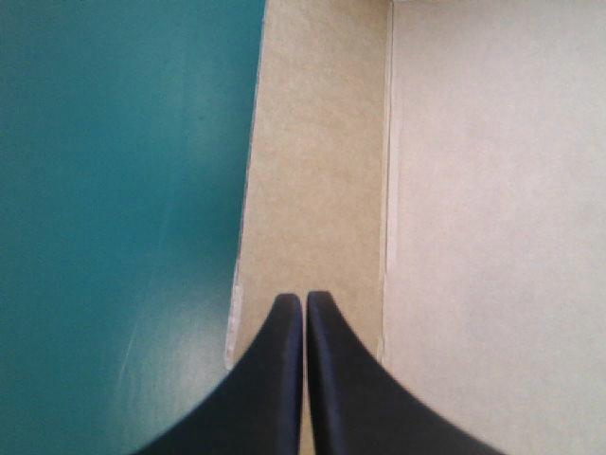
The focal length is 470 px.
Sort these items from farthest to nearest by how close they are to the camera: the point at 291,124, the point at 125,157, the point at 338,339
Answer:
the point at 125,157 → the point at 291,124 → the point at 338,339

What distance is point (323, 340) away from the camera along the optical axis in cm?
9.1

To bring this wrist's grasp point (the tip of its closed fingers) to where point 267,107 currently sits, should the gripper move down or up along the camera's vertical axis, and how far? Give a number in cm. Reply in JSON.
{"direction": "up", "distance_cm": 7.4}

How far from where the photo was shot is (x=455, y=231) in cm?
25.6

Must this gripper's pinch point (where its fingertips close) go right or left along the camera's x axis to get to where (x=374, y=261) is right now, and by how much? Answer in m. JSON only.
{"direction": "right", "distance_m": 0.039}

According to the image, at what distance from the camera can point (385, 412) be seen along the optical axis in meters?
0.07

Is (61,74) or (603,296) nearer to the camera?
(603,296)

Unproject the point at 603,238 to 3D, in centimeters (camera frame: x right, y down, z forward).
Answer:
(15.5, 1.7, 24.1)

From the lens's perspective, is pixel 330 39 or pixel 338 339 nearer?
pixel 338 339

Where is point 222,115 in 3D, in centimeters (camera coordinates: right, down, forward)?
(-5.0, -5.7, 30.2)

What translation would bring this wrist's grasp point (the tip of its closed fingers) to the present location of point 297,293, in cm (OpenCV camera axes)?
(-0.2, 0.8, 8.4)

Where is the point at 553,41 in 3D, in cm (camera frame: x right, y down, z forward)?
(14.4, -9.2, 26.7)

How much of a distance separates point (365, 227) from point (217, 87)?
137 mm

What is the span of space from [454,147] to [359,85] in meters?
0.07

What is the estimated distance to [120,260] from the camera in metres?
0.29

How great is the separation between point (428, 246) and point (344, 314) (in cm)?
6.4

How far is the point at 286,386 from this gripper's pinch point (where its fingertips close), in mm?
44

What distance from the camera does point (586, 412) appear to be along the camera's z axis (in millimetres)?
225

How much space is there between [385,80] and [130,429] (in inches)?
9.88

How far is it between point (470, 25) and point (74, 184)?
269 mm

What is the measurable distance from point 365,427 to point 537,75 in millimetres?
258

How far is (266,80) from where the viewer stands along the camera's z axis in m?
0.21

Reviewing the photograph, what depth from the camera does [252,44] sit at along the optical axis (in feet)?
1.01

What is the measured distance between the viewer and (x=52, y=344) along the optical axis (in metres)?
0.29

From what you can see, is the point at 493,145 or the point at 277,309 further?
the point at 493,145

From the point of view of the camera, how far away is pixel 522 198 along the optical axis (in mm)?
253

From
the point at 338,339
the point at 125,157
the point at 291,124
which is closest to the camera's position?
the point at 338,339
